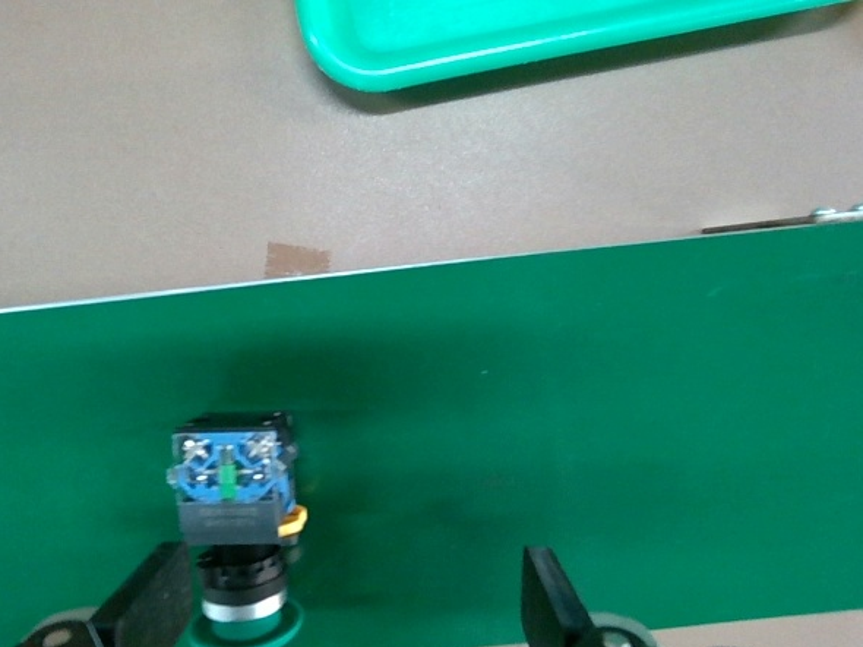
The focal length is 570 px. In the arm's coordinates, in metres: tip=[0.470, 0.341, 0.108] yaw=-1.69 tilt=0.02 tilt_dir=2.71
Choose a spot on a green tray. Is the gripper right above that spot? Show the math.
Green tray: pixel (373, 44)
Spot straight below the gripper: (368, 501)
Error right in the picture ≈ 0.002 m
Error up in the picture ≈ 0.183 m
Picture right, in the arm's axes = (cos(yaw), sin(yaw)) = (cos(-1.69), sin(-1.69)) = (-0.119, -0.993)
Picture up, in the arm's axes = (-sin(yaw), cos(yaw)) = (0.993, -0.119)
Move = error right · picture right + error up · picture up = 0.002 · (-0.119, -0.993) + 0.183 · (0.993, -0.119) = (0.181, -0.024) m
New position = tip + move = (0.470, 0.341) + (0.181, -0.024) = (0.651, 0.317) m
Length of the move = √(0.181² + (-0.024)²) = 0.183 m
Lined up (within 0.02 m)? 0.183 ≥ 0.02, so no
